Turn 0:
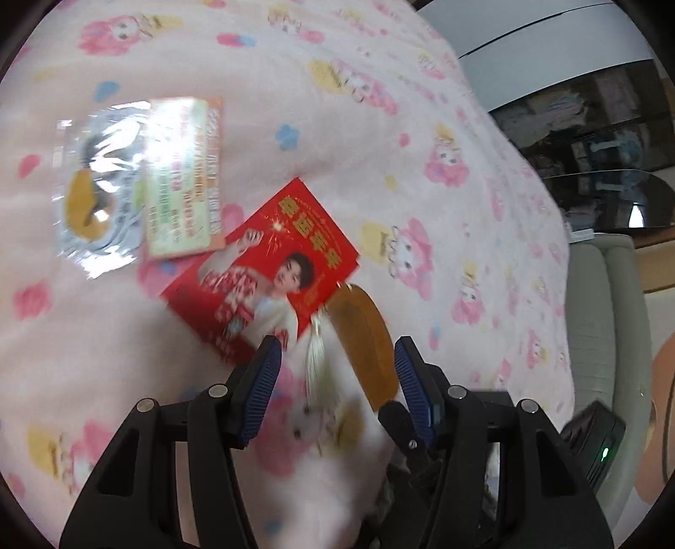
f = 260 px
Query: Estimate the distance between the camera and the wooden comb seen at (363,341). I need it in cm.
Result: 21.2 cm
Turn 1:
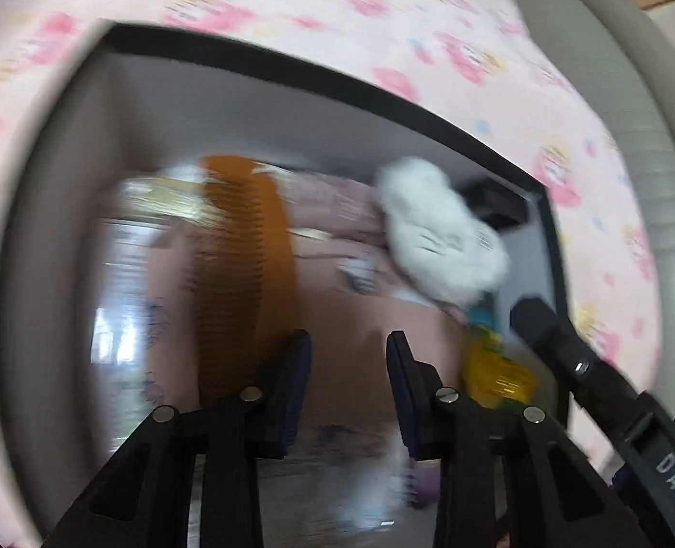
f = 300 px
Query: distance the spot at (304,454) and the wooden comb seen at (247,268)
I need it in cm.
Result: 9.3 cm
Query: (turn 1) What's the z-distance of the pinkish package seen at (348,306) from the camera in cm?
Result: 14.9 cm
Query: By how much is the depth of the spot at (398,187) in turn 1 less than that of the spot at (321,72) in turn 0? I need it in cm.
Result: 3.5 cm
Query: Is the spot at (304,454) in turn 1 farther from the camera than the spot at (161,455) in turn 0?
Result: Yes
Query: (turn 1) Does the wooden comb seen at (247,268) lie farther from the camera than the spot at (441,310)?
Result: No
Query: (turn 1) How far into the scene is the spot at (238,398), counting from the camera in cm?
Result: 7.7 cm
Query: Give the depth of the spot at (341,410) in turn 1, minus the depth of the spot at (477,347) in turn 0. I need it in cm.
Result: -20.0 cm
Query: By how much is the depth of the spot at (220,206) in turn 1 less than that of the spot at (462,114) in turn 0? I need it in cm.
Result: 30.3 cm
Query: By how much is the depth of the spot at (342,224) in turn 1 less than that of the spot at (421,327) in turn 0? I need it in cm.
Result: 10.1 cm
